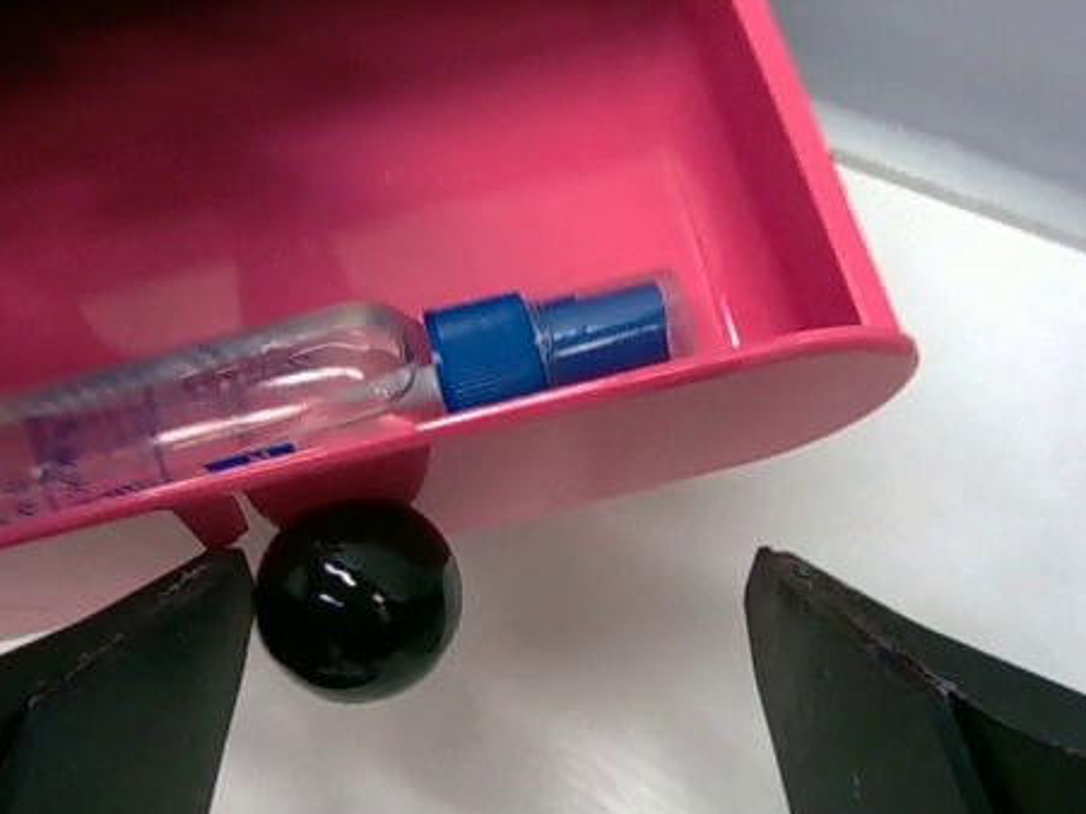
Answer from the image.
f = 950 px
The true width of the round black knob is 2.9cm.
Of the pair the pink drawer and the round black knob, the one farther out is the pink drawer.
